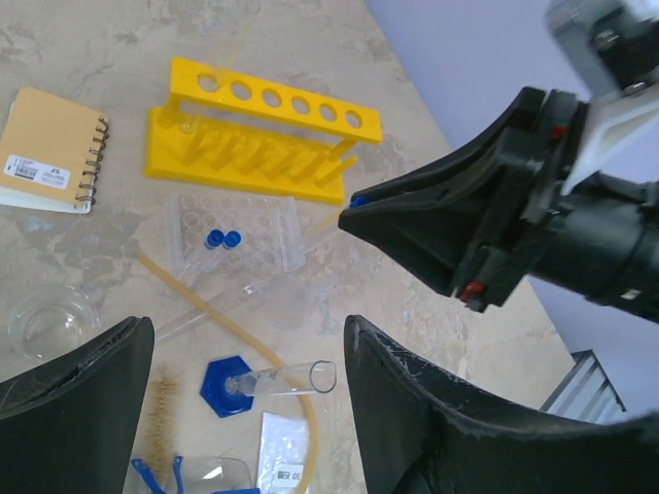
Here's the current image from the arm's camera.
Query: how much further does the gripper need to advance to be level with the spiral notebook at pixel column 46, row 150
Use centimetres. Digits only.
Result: 25
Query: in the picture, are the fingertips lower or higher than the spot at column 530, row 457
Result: higher
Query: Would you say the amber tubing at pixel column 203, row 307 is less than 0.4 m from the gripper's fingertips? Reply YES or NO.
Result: YES
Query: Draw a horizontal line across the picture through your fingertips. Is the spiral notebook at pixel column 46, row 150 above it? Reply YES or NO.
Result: YES
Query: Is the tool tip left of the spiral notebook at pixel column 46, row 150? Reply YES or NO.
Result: NO
